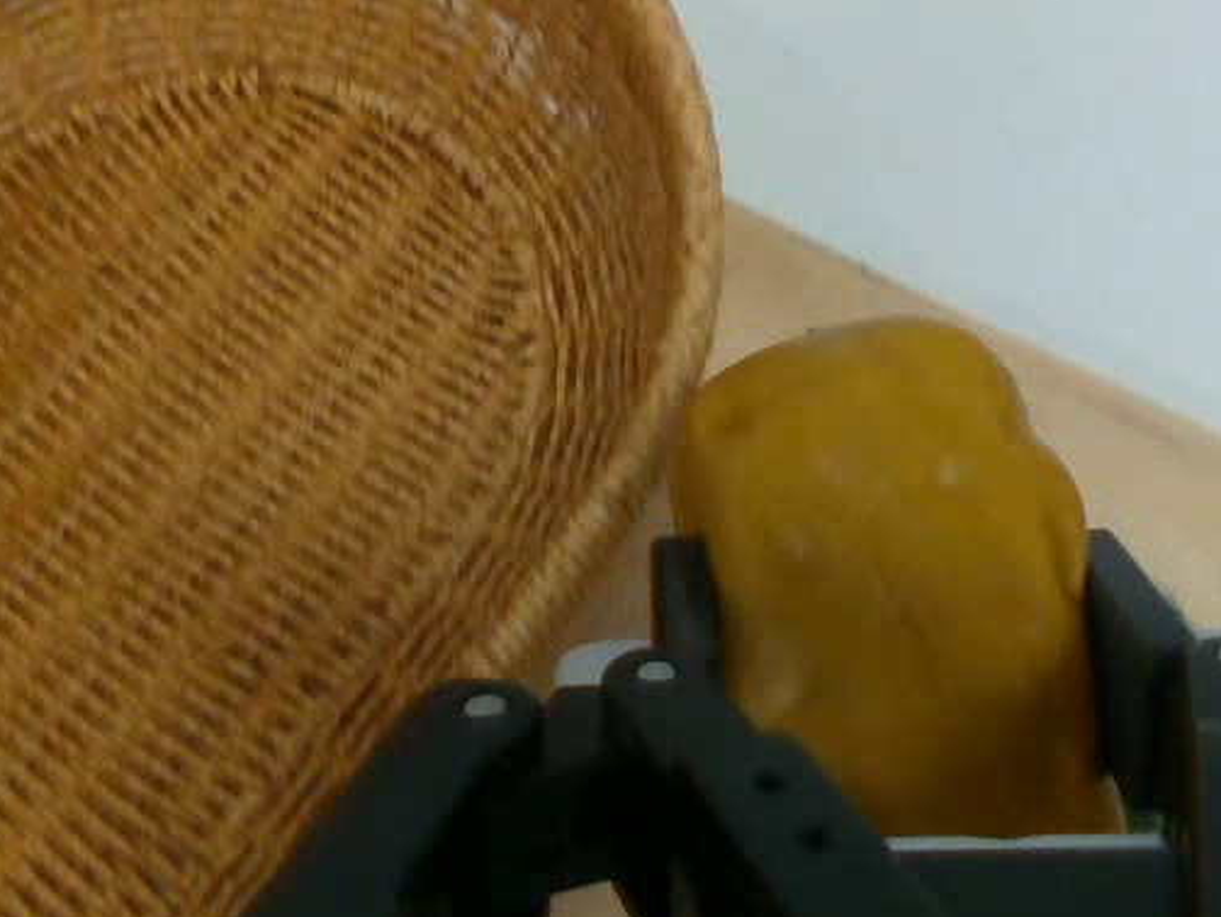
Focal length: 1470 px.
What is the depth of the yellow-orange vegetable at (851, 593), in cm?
17.3
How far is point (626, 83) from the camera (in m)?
0.318
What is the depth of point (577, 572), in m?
0.259
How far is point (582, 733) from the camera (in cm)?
14.7
